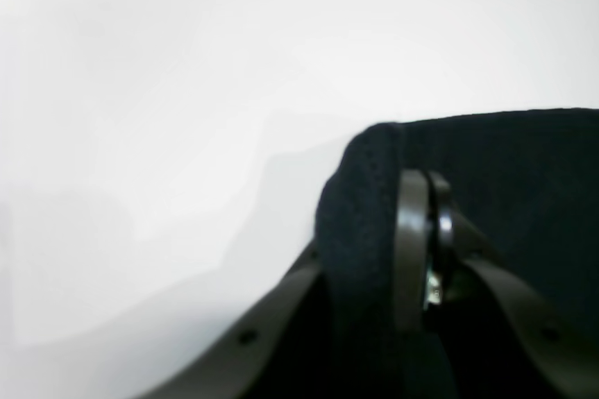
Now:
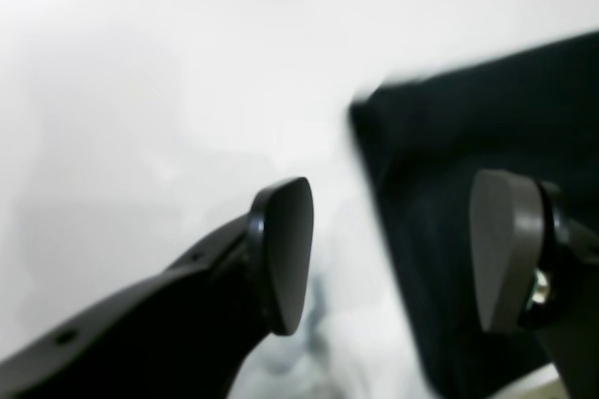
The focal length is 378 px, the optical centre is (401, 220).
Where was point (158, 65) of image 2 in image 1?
out of view
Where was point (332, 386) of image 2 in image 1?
out of view
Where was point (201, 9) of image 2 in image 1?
out of view
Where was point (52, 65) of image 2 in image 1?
out of view
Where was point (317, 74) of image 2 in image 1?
out of view
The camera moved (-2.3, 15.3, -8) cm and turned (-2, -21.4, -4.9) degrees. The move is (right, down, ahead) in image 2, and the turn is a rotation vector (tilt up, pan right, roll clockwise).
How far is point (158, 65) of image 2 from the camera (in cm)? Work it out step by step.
In image 1: out of view, so can't triangulate
Depth by eye ≈ 14.9 cm
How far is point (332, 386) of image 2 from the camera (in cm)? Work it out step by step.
In image 1: out of view, so can't triangulate
Depth by eye ≈ 20.0 cm
